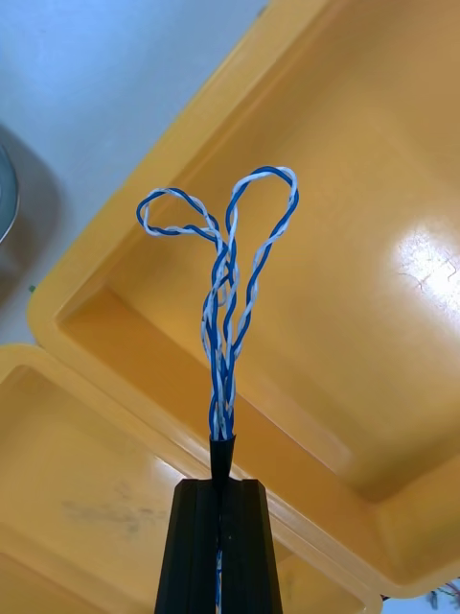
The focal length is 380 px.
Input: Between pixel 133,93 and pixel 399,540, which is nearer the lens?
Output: Pixel 133,93
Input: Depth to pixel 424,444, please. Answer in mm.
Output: 302 millimetres
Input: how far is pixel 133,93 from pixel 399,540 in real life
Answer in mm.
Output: 370 millimetres
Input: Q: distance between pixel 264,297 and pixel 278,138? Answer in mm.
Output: 100 millimetres
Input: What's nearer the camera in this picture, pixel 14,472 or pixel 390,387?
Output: Pixel 390,387
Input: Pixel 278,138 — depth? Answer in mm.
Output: 219 millimetres
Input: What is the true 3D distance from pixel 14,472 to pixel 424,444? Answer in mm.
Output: 347 millimetres
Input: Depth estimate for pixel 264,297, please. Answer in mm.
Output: 258 millimetres
